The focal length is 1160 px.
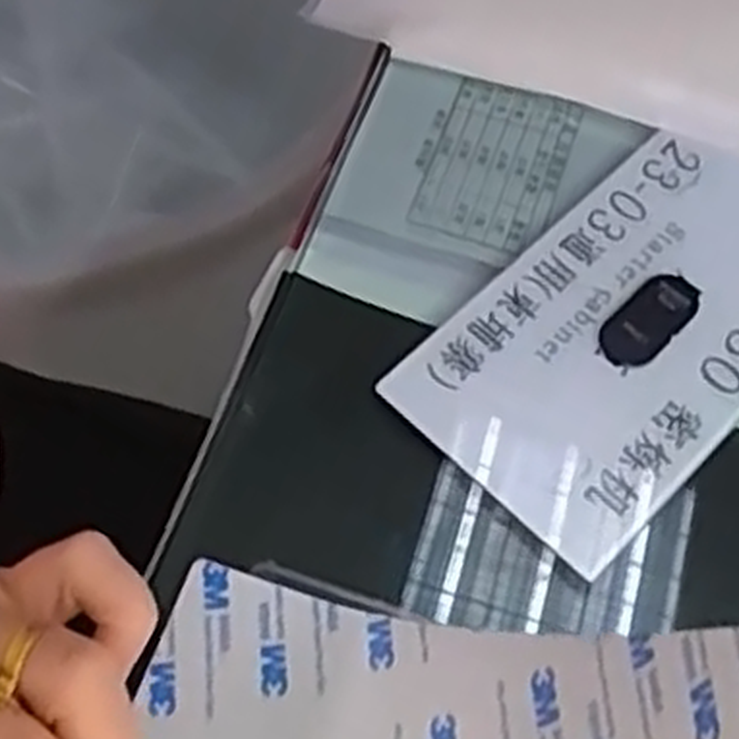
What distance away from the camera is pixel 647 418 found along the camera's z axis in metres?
0.328

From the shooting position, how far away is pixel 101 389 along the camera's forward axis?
1.922ft

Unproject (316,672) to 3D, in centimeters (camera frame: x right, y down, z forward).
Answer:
(-1.3, 7.5, 29.2)

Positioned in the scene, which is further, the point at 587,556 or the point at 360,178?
the point at 360,178

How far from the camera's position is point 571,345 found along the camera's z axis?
0.339 m

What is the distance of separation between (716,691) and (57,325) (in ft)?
1.446

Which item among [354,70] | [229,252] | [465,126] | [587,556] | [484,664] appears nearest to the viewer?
[484,664]

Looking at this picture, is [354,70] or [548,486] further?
[354,70]

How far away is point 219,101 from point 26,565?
2.242ft

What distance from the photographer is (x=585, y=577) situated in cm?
31.2

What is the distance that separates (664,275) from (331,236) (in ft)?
0.337

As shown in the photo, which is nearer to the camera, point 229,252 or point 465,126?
point 465,126

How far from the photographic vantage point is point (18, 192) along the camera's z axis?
34.94 inches

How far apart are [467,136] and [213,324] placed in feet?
0.788

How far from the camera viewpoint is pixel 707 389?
0.334 metres

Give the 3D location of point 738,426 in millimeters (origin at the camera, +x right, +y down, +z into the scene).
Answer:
(106, 16, 334)

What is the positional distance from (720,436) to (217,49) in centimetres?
67.9

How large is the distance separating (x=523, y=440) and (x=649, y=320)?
0.178 feet

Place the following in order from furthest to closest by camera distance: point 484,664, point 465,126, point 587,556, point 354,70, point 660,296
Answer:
point 354,70 → point 465,126 → point 660,296 → point 587,556 → point 484,664

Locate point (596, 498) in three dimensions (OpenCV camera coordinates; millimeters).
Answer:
(62, 35, 318)

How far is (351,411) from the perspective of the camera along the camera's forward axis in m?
0.331

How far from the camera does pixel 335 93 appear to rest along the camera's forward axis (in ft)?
2.885

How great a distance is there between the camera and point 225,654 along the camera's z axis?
0.968ft
